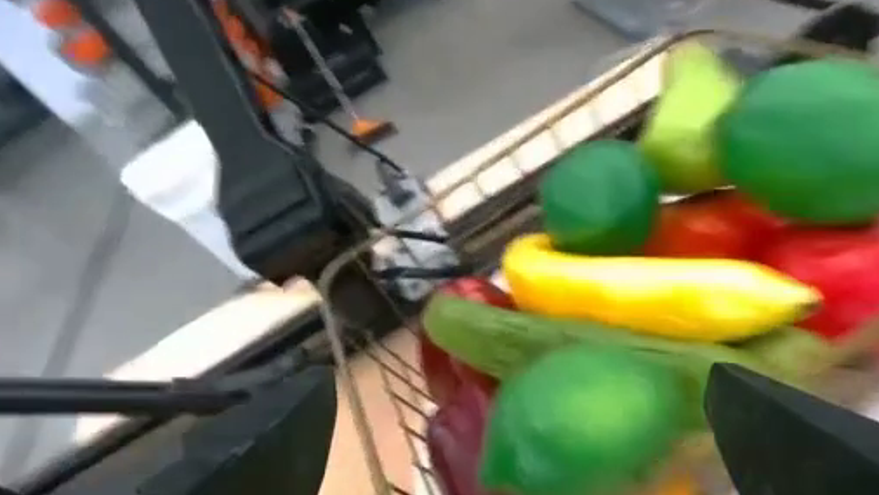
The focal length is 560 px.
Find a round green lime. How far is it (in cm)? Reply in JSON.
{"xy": [577, 428], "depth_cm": 16.6}
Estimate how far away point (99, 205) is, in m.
3.77
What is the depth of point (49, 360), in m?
2.58
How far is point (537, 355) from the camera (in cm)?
23.1
